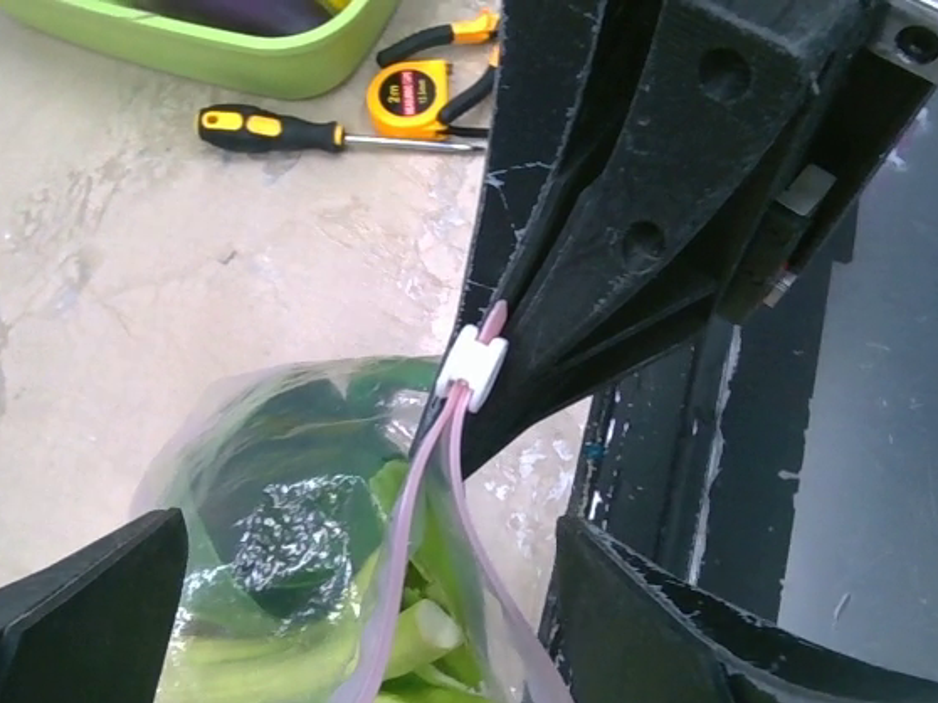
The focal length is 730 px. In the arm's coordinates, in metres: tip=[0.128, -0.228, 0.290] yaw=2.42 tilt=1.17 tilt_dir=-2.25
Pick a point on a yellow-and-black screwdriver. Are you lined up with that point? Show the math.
Yellow-and-black screwdriver: pixel (239, 126)
Going straight down, the gripper lands at: (437, 607)
Error right in the picture ≈ -0.129 m
Error up in the picture ≈ 0.313 m
Picture right, in the arm's axes = (cos(yaw), sin(yaw)) = (cos(2.42), sin(2.42)) = (-0.751, 0.661)
Picture up, in the arm's axes = (-sin(yaw), cos(yaw)) = (-0.661, -0.751)
Move = error right * picture right + error up * picture up = -0.129 * (-0.751, 0.661) + 0.313 * (-0.661, -0.751) = (-0.110, -0.320) m
Goal = tip + move = (0.128, -0.228) + (-0.110, -0.320) = (0.018, -0.548) m
Distance to move = sqrt((-0.110)^2 + (-0.320)^2) = 0.338 m
Lined up (within 0.02 m)? 0.338 >= 0.02, so no
